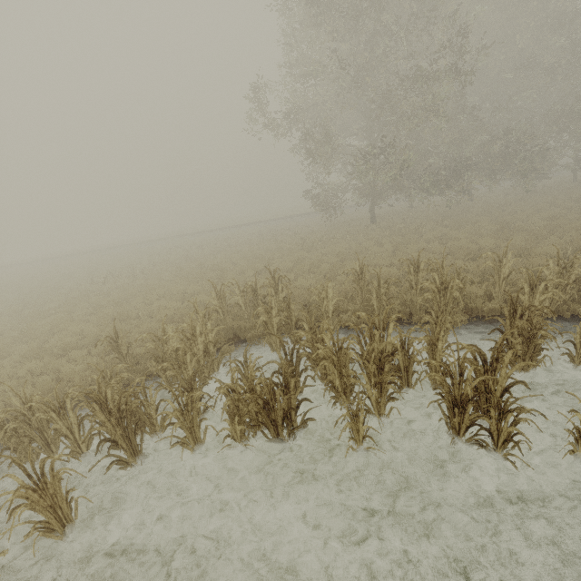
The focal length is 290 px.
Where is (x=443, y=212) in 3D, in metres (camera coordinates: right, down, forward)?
(11.74, -5.96, 22.30)

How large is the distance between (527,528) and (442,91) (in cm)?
1644

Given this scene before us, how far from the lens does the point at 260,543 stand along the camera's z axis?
4.02 metres

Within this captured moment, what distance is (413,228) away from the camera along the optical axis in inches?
682

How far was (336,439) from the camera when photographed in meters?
5.32

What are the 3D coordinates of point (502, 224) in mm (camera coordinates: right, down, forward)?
(10900, -3384, 14938)

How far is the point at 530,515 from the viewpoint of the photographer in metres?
3.75

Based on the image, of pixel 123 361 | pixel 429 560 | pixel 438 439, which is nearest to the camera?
pixel 429 560

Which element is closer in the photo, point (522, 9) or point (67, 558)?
point (67, 558)

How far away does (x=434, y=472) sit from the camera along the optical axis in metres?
4.46

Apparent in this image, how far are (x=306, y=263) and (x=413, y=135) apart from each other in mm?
14327

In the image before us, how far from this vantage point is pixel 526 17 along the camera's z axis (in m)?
17.7

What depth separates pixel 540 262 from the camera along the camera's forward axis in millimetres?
9016

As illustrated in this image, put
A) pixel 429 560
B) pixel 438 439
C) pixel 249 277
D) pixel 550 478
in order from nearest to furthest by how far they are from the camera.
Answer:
pixel 429 560
pixel 550 478
pixel 438 439
pixel 249 277

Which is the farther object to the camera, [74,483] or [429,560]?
[74,483]

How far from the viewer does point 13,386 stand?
23.4 ft

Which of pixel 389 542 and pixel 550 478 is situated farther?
pixel 550 478

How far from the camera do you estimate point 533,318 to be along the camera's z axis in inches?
210

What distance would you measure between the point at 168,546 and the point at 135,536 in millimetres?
571

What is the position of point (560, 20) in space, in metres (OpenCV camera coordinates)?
(14.64, -14.64, 15.75)

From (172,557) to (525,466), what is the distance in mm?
5195

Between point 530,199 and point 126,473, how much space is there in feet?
89.8
